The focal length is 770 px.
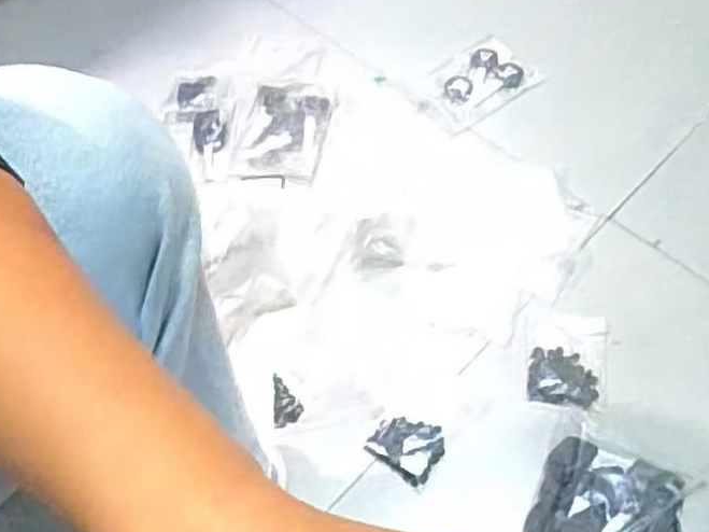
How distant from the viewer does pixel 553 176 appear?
0.783m

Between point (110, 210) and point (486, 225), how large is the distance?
1.763 ft

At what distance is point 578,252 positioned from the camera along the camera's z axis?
744 millimetres

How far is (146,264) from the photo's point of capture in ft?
0.953

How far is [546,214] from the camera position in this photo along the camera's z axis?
76.5cm

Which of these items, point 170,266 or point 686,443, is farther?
point 686,443

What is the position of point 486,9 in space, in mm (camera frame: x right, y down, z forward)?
(174, -337, 997)

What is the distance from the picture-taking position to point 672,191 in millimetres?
783

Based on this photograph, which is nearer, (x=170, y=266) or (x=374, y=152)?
(x=170, y=266)

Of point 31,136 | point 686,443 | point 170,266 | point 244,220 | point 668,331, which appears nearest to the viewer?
point 31,136

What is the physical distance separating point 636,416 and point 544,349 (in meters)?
0.095

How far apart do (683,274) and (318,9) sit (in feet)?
1.958

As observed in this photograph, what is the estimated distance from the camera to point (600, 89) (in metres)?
0.861

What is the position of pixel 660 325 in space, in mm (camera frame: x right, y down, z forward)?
(283, 55, 702)

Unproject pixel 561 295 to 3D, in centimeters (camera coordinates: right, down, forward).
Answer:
(19.5, 2.8, 71.8)

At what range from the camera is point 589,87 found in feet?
2.831

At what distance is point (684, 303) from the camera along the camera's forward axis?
28.11 inches

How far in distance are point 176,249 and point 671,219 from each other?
0.604 meters

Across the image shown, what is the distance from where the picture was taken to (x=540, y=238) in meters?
0.751

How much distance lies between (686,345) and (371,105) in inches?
16.55

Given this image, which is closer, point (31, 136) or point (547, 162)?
point (31, 136)

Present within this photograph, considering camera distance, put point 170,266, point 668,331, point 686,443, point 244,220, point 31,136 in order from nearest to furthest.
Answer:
point 31,136
point 170,266
point 686,443
point 668,331
point 244,220

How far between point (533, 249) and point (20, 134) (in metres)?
0.563
